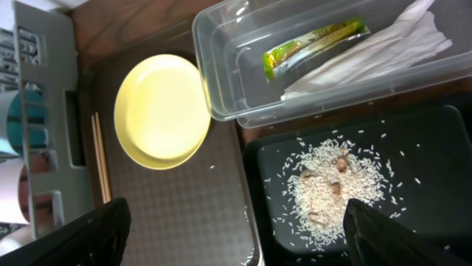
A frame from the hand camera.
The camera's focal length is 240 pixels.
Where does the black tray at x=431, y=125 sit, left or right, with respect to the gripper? right
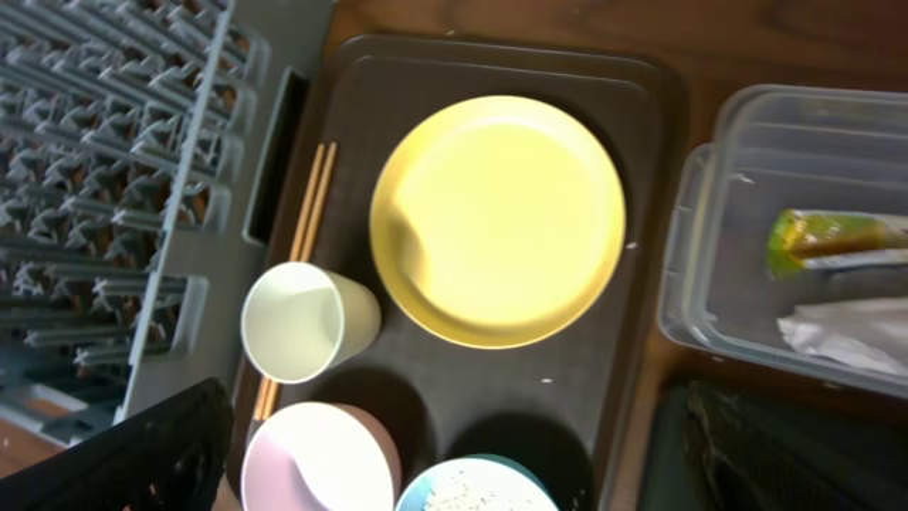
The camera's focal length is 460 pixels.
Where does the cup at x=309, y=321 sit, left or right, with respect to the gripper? left
